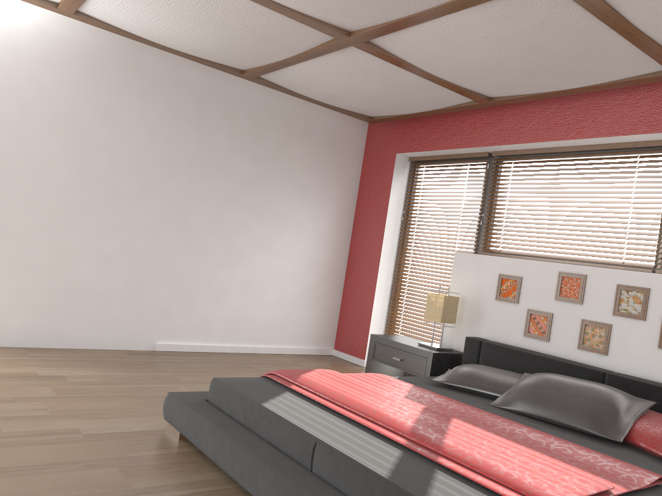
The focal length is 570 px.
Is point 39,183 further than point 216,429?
Yes

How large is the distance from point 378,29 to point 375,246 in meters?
2.63

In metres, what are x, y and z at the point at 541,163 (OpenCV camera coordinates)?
(1.68, -0.67, 4.58)

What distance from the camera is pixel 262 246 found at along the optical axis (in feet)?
17.6

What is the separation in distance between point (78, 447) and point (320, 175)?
3688mm

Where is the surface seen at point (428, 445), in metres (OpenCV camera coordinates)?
(0.37, 0.75, 2.18)

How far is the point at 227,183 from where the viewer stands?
509 centimetres

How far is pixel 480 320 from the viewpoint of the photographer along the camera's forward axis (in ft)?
14.5

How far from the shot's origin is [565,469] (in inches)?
82.4

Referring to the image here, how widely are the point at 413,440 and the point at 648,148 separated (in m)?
2.86

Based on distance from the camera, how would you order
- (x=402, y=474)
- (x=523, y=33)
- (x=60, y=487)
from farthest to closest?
(x=523, y=33), (x=60, y=487), (x=402, y=474)

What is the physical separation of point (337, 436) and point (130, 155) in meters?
3.20

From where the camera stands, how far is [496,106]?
4.71 m

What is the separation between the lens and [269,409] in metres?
2.47

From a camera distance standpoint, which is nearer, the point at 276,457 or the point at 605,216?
the point at 276,457

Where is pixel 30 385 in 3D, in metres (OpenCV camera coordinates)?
(-1.74, 0.80, 3.31)

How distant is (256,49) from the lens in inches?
155

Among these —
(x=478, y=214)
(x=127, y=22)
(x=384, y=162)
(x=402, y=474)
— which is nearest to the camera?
(x=402, y=474)

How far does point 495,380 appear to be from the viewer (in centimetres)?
344

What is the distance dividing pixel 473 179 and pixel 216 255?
2.37 metres

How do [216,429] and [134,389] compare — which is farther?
[134,389]

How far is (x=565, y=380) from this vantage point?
3.12 m

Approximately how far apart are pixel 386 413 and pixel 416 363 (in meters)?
1.88
